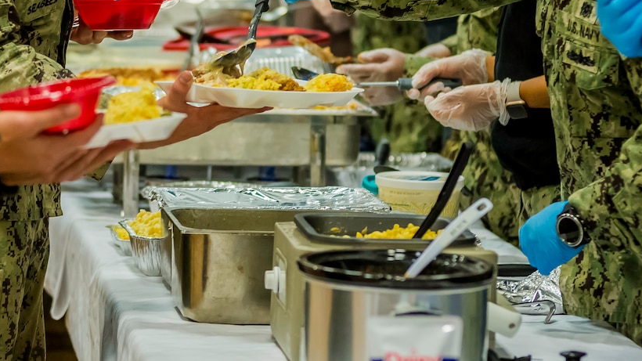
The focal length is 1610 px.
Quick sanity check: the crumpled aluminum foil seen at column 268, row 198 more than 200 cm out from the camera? Yes.
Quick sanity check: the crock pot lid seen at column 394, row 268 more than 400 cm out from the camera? No.
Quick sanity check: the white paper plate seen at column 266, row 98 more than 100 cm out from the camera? Yes.
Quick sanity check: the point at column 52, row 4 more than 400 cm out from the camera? No.
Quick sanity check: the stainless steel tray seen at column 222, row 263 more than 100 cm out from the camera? Yes.
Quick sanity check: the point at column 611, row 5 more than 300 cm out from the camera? No.
